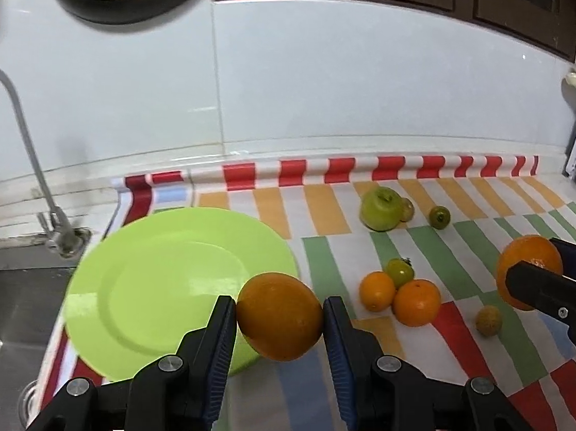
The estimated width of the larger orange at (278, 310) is 4 centimeters.
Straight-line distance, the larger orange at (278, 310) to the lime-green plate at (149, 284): 21 centimeters.
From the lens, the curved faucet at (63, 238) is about 33 centimeters away.
